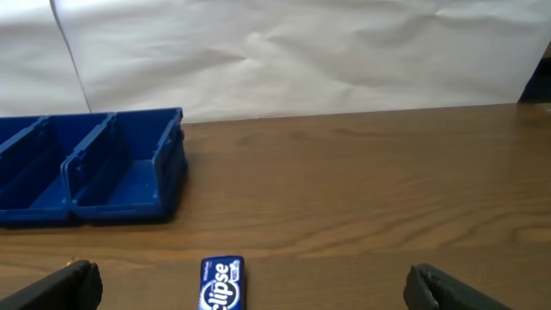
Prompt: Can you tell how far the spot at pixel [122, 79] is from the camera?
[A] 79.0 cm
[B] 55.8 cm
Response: [B]

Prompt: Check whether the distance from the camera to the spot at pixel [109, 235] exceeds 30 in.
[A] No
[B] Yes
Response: [A]

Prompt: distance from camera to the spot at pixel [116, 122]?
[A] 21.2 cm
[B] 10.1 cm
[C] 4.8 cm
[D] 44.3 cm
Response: [D]

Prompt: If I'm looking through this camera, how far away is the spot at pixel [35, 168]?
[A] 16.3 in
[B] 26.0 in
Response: [A]

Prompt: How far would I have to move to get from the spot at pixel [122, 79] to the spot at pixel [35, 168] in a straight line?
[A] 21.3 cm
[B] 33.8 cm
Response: [A]

